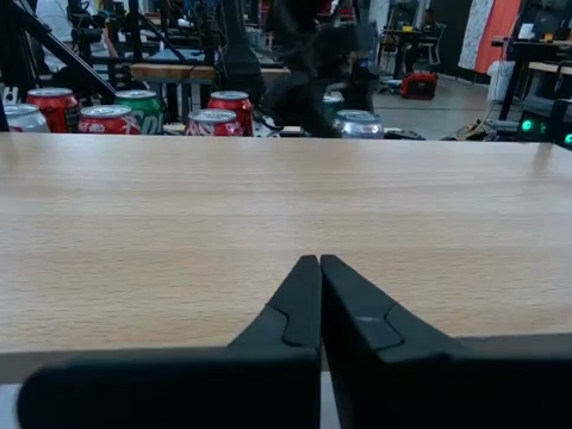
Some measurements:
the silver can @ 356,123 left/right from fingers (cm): right by 8.3
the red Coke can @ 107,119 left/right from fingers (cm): left by 20.5
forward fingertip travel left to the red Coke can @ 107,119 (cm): 33.9
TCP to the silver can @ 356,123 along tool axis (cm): 40.5
